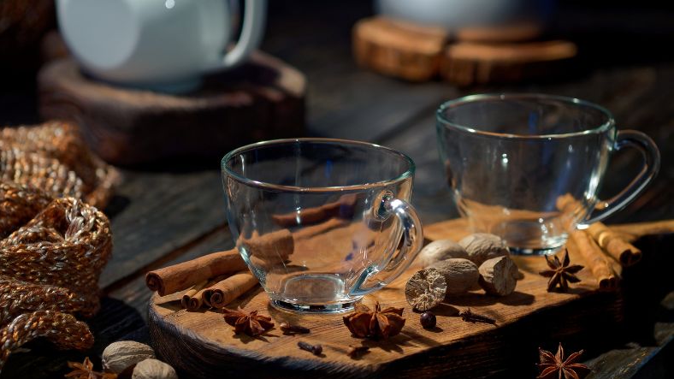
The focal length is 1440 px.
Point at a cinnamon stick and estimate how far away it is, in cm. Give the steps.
Position in the image: (194, 271)
Endpoints: (147, 285), (241, 257)
Span in pixels = sqrt((241 - 147)^2 + (285 - 257)^2) = 98 px
Real span ≈ 4.8 cm
Distance = focal length * real span / span in pixels = 1440 * 4.8 / 98 = 70.5 cm
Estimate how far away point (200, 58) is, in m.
1.002
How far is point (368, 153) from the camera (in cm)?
71.4
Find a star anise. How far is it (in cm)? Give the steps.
Position in the image: (375, 322)
Endpoints: (343, 322), (404, 322)
Span in pixels = 404 - 343 = 61 px
Real span ≈ 2.8 cm
Distance = focal length * real span / span in pixels = 1440 * 2.8 / 61 = 66.1 cm
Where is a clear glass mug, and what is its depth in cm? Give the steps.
Position in the image: (534, 165)
Endpoints: (440, 153), (652, 177)
Span in pixels = sqrt((652 - 440)^2 + (177 - 153)^2) = 213 px
Real span ≈ 11.4 cm
Distance = focal length * real span / span in pixels = 1440 * 11.4 / 213 = 77.1 cm
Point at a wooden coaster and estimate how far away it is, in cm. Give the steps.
Position in the image: (177, 116)
Endpoints: (41, 114), (303, 109)
Span in pixels = sqrt((303 - 41)^2 + (114 - 109)^2) = 262 px
Real span ≈ 18.1 cm
Distance = focal length * real span / span in pixels = 1440 * 18.1 / 262 = 99.5 cm
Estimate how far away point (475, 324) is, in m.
0.670
